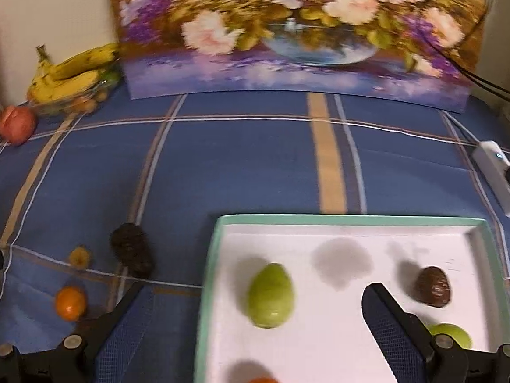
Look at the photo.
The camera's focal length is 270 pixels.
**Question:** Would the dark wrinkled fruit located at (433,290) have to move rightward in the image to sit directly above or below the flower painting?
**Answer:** No.

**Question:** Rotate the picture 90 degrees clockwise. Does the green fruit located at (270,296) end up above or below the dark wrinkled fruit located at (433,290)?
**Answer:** Above.

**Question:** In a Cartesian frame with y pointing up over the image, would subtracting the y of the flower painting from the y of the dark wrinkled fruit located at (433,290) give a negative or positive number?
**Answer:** Negative.

